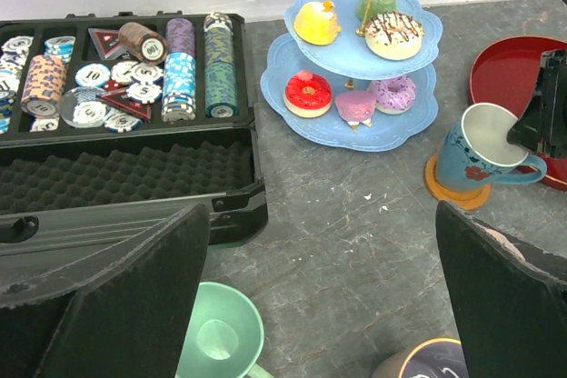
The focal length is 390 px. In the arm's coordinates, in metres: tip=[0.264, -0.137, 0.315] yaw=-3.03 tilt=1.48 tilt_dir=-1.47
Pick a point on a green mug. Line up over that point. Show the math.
Green mug: at (224, 332)
Spot straight below the gripper: (293, 346)
Error right in the image ≈ -0.069 m
Error up in the image ≈ 0.012 m
Image right, in the arm's axes = (cos(yaw), sin(yaw)) = (cos(-3.03), sin(-3.03)) = (-0.994, -0.111)
Image up, in the arm's axes = (-sin(yaw), cos(yaw)) = (0.111, -0.994)
Move = error right * image right + error up * image up = -0.069 * (-0.994, -0.111) + 0.012 * (0.111, -0.994) = (0.070, -0.004) m
New position = tip + move = (0.264, -0.137) + (0.070, -0.004) = (0.334, -0.141) m
Distance to move = sqrt(0.070^2 + (-0.004)^2) = 0.070 m
Lined up before the move (within 0.02 m)? 0.070 >= 0.02, so no
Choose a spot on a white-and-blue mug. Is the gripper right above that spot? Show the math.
White-and-blue mug: at (479, 159)
Spot straight below the gripper: (293, 346)
Error right in the image ≈ 0.186 m
Error up in the image ≈ 0.165 m
Image right, in the arm's axes = (cos(yaw), sin(yaw)) = (cos(-3.03), sin(-3.03)) = (-0.994, -0.111)
Image up, in the arm's axes = (-sin(yaw), cos(yaw)) = (0.111, -0.994)
Move = error right * image right + error up * image up = 0.186 * (-0.994, -0.111) + 0.165 * (0.111, -0.994) = (-0.167, -0.185) m
New position = tip + move = (0.264, -0.137) + (-0.167, -0.185) = (0.097, -0.322) m
Distance to move = sqrt((-0.167)^2 + (-0.185)^2) = 0.249 m
Lined up (within 0.02 m)? 0.249 >= 0.02, so no
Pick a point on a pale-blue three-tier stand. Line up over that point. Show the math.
Pale-blue three-tier stand: at (343, 61)
Spot straight below the gripper: (293, 346)
Error right in the image ≈ 0.043 m
Error up in the image ≈ 0.296 m
Image right, in the arm's axes = (cos(yaw), sin(yaw)) = (cos(-3.03), sin(-3.03)) = (-0.994, -0.111)
Image up, in the arm's axes = (-sin(yaw), cos(yaw)) = (0.111, -0.994)
Move = error right * image right + error up * image up = 0.043 * (-0.994, -0.111) + 0.296 * (0.111, -0.994) = (-0.010, -0.299) m
New position = tip + move = (0.264, -0.137) + (-0.010, -0.299) = (0.254, -0.436) m
Distance to move = sqrt((-0.010)^2 + (-0.299)^2) = 0.299 m
Lined up before the move (within 0.02 m)? 0.299 >= 0.02, so no
